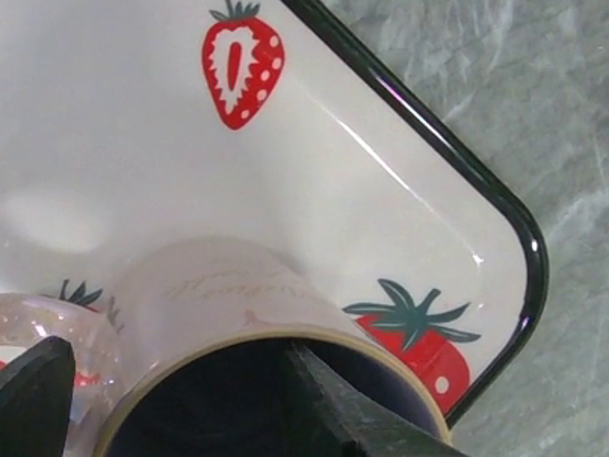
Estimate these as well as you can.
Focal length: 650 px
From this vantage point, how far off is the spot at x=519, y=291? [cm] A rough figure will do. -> Approximately 28 centimetres.
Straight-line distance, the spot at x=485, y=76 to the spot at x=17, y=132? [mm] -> Approximately 181 millimetres.
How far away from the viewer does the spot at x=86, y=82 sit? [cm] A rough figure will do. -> Approximately 23 centimetres.
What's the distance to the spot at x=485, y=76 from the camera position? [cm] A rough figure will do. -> Approximately 28 centimetres.
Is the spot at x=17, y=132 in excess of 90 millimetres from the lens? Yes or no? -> Yes.
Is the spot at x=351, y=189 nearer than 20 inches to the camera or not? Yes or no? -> Yes.
